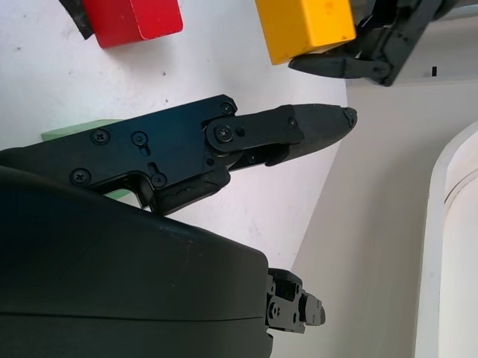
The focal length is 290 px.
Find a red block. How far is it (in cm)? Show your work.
Pixel: (120, 22)
Endpoints: (91, 24), (182, 24)
Size in the image = 182 - 91 = 91 px
True size ≈ 6.7 cm
Distance = focal length * true size / size in the image = 290 * 6.7 / 91 = 21.4 cm
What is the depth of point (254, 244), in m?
0.504
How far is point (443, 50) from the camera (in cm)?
188.6
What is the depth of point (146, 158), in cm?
7.9
